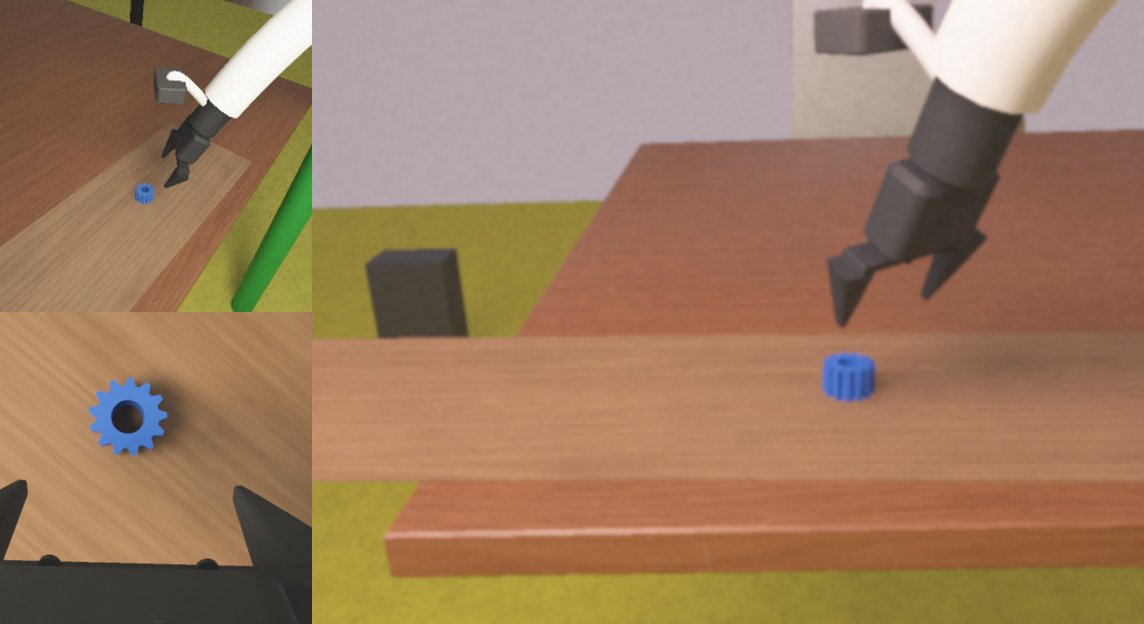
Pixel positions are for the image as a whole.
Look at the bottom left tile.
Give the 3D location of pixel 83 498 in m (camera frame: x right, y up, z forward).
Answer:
(-0.035, -0.015, 0.215)

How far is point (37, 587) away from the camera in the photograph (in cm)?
8.4

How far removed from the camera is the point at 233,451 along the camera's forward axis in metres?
0.219

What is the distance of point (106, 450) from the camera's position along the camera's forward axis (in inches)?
8.46

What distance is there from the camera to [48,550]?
215mm

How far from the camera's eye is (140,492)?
0.711 feet

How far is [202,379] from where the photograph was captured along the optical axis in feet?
0.711

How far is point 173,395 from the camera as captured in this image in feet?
0.709

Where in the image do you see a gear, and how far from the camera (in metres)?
[133,399], 0.194 metres

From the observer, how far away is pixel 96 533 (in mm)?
216

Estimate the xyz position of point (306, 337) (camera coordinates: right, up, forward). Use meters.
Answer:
(0.073, 0.063, 0.219)
